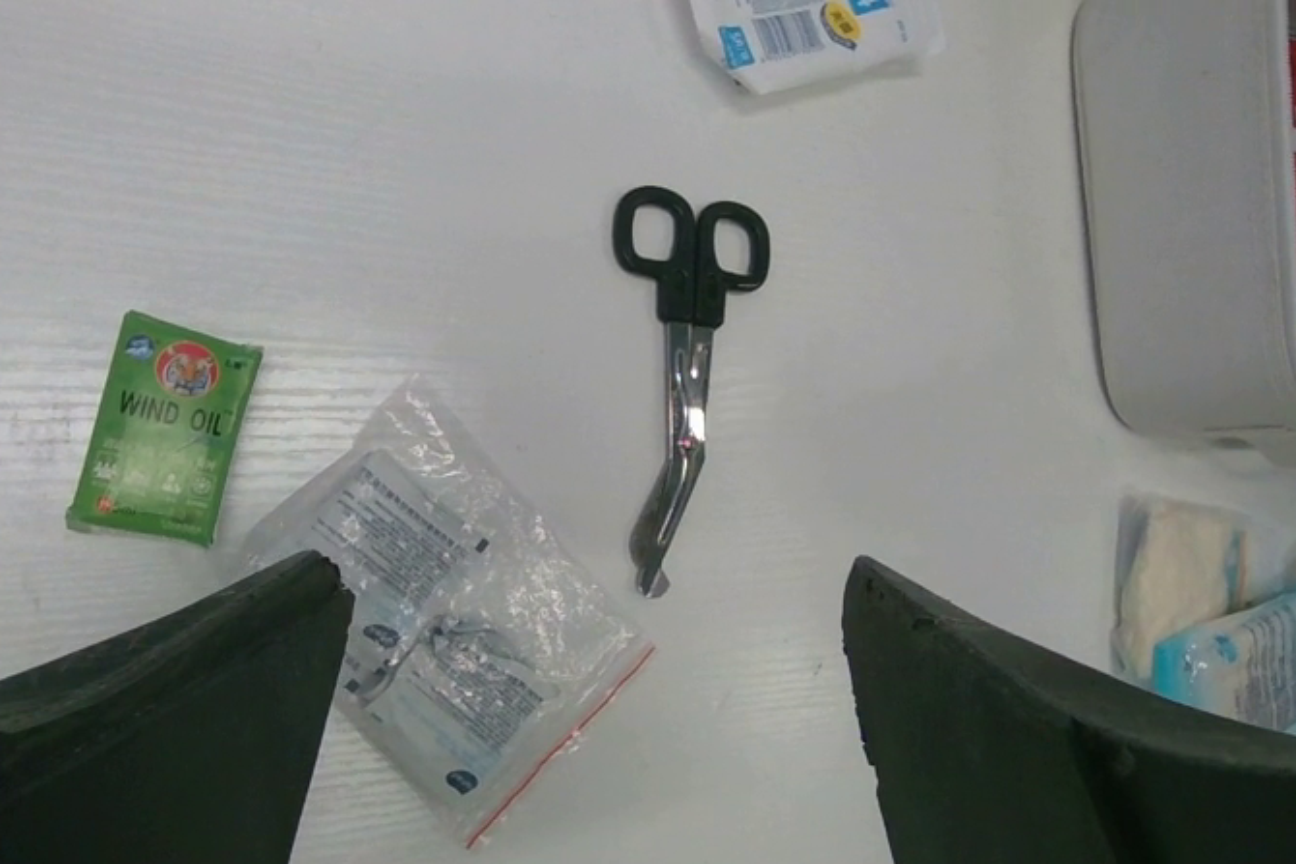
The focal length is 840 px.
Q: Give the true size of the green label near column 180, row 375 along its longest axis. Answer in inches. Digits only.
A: 2.1
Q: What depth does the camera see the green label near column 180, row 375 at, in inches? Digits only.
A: 8.7
